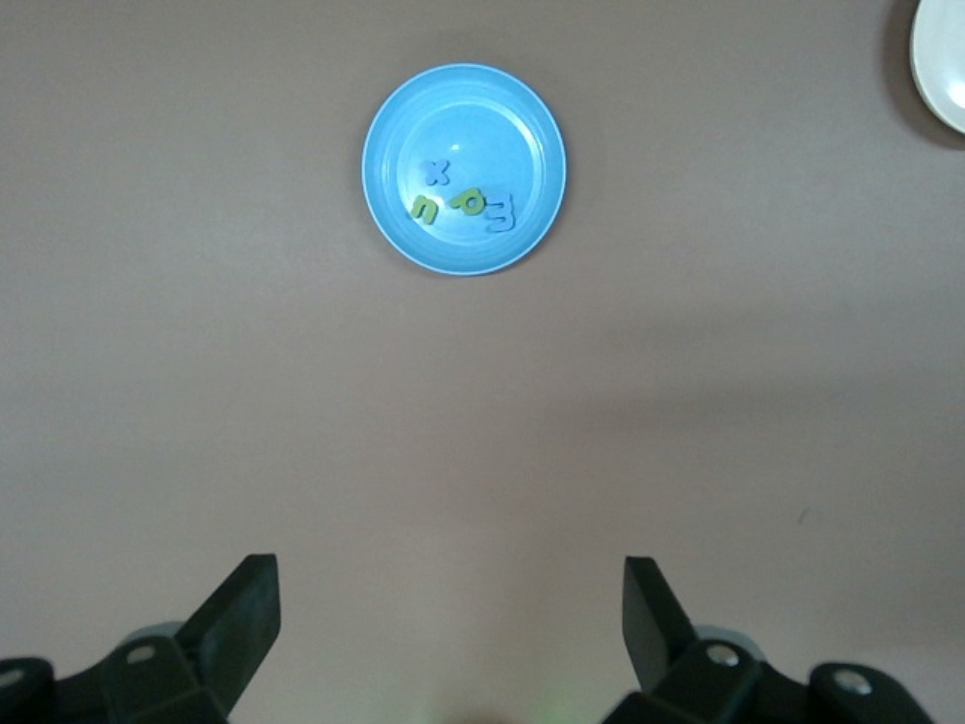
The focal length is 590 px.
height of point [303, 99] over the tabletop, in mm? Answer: 0 mm
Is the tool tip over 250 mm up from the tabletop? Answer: yes
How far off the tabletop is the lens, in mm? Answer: 615 mm
